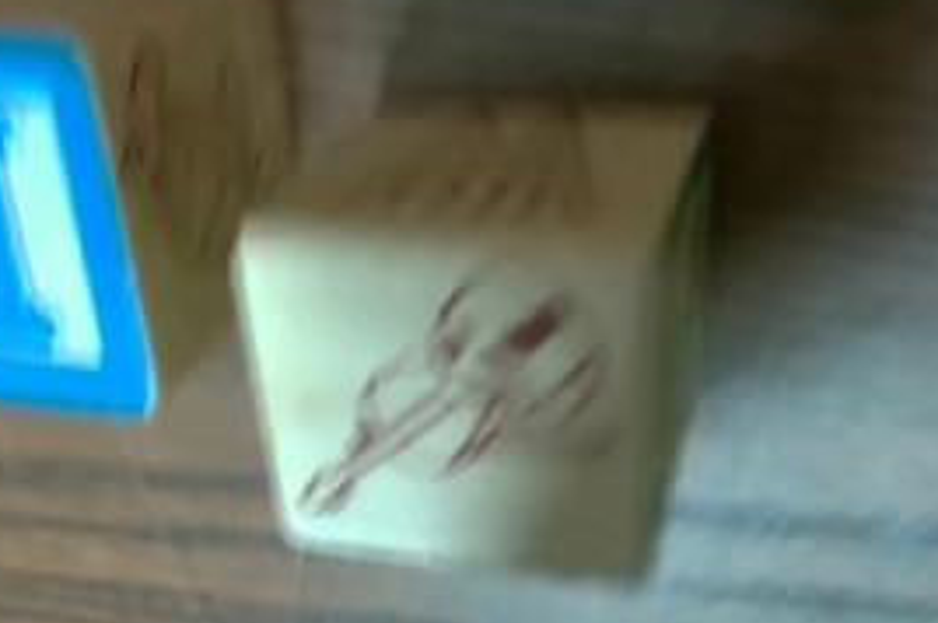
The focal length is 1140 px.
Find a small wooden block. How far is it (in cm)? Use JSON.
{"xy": [470, 257], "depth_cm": 7.7}
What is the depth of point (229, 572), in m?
0.145
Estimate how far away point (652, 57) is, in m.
0.094
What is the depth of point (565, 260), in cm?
7.5
